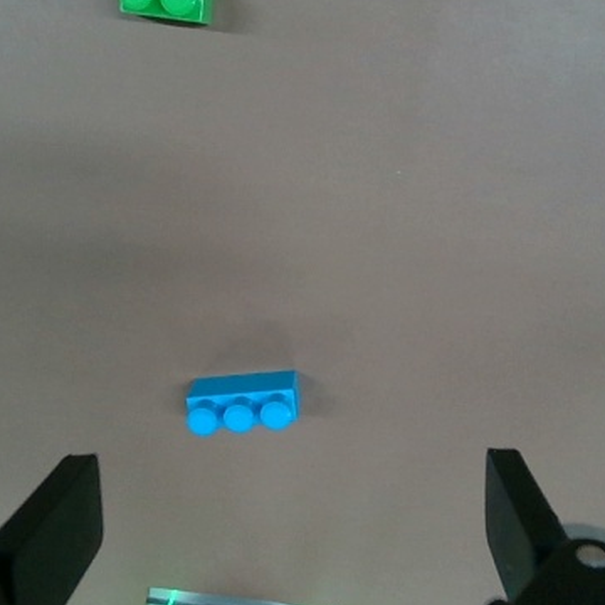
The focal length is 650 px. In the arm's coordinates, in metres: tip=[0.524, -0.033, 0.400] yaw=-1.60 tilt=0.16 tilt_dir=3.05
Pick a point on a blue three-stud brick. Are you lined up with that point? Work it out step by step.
Blue three-stud brick: pixel (244, 405)
Going straight down, the gripper lands at: (329, 173)
Gap right in the picture ≈ -0.078 m
Gap up in the picture ≈ -0.197 m
Picture right, in the arm's axes = (cos(yaw), sin(yaw)) = (cos(-1.60), sin(-1.60)) = (-0.029, -1.000)
Picture up, in the arm's axes = (-sin(yaw), cos(yaw)) = (1.000, -0.029)
Move = gap right · picture right + gap up · picture up = -0.078 · (-0.029, -1.000) + (-0.197) · (1.000, -0.029) = (-0.195, 0.084) m
Goal = tip + move = (0.524, -0.033) + (-0.195, 0.084) = (0.329, 0.051) m
Distance to move = √((-0.195)² + 0.084²) = 0.212 m
Lined up (within 0.02 m)? 0.212 ≥ 0.02, so no
